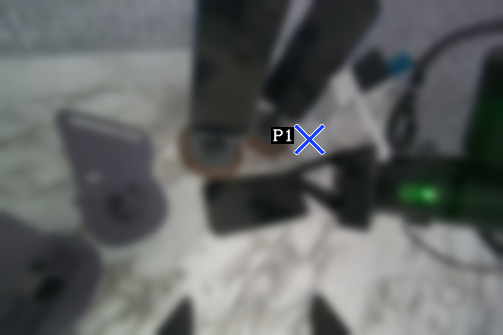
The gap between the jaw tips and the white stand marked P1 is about thirty-four centimetres.
